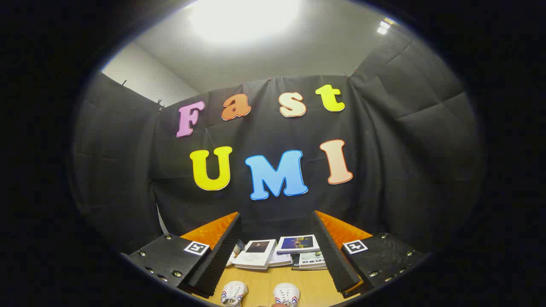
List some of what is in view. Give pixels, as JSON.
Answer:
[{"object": "wooden table", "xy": [313, 288]}]

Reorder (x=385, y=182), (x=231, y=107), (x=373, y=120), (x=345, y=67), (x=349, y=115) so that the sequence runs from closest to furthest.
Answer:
(x=385, y=182) < (x=373, y=120) < (x=349, y=115) < (x=231, y=107) < (x=345, y=67)

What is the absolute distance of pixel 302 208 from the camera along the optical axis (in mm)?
819

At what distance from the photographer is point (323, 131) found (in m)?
0.877

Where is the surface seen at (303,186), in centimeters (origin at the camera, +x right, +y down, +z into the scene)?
(15.7, 19.2, 83.1)

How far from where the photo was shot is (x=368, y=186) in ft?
2.463

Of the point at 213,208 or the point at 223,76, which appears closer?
the point at 213,208

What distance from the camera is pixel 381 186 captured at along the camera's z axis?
69.7 centimetres

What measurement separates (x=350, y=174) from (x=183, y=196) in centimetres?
122.1

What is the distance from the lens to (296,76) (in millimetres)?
992

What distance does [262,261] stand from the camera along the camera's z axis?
454 mm

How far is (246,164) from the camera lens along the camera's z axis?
2.912ft

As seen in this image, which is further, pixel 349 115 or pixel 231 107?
pixel 231 107

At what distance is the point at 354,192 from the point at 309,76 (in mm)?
1100

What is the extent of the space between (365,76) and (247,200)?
4.636 ft

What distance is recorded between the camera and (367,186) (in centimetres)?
75.6

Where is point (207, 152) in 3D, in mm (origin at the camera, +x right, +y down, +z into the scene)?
(-510, -59, 920)

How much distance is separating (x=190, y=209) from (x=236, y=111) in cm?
93.9
